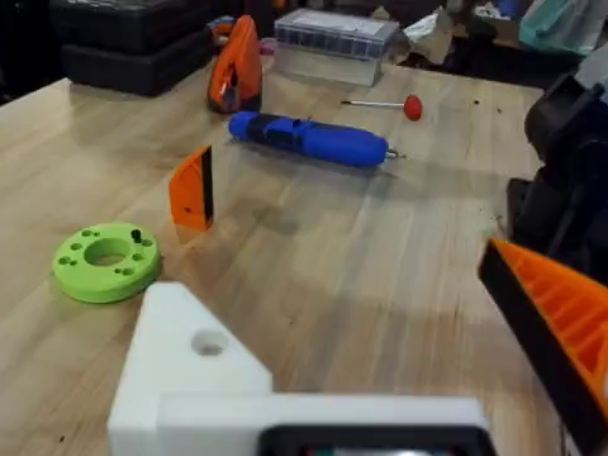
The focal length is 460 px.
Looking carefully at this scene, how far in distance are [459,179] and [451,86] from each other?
34.4cm

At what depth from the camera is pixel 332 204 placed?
519 mm

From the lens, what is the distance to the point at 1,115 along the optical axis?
62.0cm

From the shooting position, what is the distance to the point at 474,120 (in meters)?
0.746

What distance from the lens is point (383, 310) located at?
39.6 centimetres

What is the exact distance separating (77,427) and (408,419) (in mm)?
262

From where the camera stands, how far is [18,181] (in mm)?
496

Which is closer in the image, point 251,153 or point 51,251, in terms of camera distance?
point 51,251

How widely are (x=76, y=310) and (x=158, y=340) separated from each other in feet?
0.890

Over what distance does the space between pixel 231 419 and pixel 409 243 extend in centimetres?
39.7

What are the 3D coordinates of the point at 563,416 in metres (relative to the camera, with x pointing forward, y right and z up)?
(0.179, 0.096, -0.070)

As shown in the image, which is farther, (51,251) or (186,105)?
(186,105)

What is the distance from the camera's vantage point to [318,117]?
709mm

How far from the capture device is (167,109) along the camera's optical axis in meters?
0.684

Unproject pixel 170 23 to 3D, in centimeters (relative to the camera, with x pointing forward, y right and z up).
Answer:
(71.8, -21.2, 32.3)

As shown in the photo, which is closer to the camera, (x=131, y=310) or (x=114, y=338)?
(x=114, y=338)

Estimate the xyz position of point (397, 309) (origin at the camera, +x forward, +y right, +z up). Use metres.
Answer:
(0.399, 0.079, -0.070)

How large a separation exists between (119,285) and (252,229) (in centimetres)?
15.0

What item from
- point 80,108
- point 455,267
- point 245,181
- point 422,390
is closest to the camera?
point 422,390

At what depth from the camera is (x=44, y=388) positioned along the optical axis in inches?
11.91

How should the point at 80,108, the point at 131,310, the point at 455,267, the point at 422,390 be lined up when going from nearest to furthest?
the point at 422,390 < the point at 131,310 < the point at 455,267 < the point at 80,108

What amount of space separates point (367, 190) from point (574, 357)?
0.395 m

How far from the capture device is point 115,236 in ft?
1.332
